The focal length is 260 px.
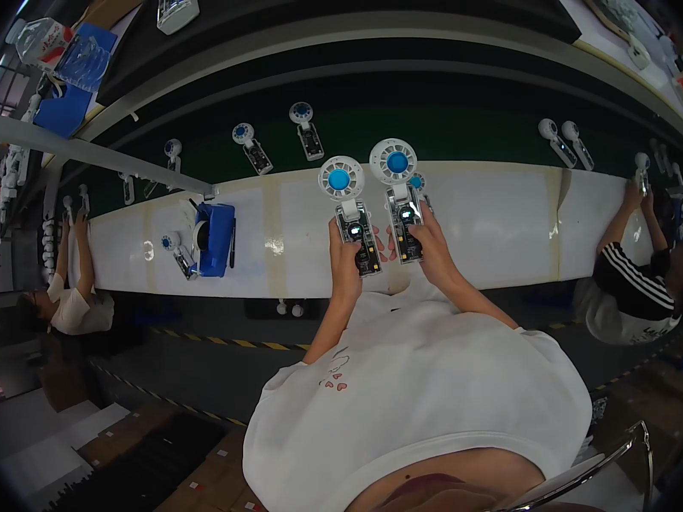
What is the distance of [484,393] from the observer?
0.192 metres

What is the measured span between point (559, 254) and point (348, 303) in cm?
65.0

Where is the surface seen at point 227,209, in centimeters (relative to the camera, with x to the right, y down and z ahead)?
(-31.2, -12.6, 66.3)

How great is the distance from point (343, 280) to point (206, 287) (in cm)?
55.3

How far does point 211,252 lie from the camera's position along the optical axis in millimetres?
644

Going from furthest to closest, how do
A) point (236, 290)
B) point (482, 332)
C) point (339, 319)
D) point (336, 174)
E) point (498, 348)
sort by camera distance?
point (236, 290) > point (339, 319) > point (336, 174) > point (482, 332) > point (498, 348)

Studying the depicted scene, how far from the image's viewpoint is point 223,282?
710mm

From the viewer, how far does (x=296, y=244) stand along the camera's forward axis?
67.1 cm

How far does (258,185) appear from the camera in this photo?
26.80 inches

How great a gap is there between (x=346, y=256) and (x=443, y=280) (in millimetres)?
138

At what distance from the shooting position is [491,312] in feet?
1.175

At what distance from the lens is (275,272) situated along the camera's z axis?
68.2 cm

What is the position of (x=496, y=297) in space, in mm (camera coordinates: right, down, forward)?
(848, 228, 1248)

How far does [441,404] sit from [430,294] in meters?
0.307

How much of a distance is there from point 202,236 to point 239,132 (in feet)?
0.993

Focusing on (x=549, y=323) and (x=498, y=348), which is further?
(x=549, y=323)

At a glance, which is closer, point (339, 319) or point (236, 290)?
point (339, 319)

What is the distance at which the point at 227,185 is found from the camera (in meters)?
0.686

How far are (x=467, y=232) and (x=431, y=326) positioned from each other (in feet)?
1.206

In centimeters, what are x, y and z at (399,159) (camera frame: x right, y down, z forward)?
(7.4, -12.2, 31.3)

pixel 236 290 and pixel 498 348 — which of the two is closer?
pixel 498 348

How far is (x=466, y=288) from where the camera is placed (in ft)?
1.151

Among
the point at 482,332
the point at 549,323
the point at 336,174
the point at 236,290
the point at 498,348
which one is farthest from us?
the point at 549,323
